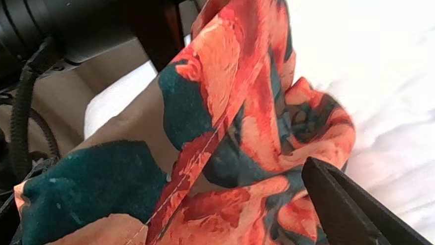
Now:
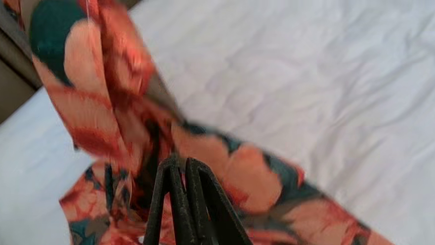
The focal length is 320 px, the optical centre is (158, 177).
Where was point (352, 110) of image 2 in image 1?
out of view
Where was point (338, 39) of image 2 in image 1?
out of view
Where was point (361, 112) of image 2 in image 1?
out of view
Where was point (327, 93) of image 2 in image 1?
out of view
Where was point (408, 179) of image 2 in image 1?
out of view
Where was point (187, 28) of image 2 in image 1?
out of view
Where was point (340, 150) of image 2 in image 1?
out of view
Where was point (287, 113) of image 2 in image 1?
out of view
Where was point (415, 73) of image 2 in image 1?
out of view
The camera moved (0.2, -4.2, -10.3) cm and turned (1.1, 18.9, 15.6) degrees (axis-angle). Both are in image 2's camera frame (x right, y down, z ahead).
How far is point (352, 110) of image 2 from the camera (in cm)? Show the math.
Match in image 1: out of view, so can't triangulate
Depth: about 52.5 cm
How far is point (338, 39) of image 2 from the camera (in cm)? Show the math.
Match in image 1: out of view, so can't triangulate
Depth: about 58.7 cm
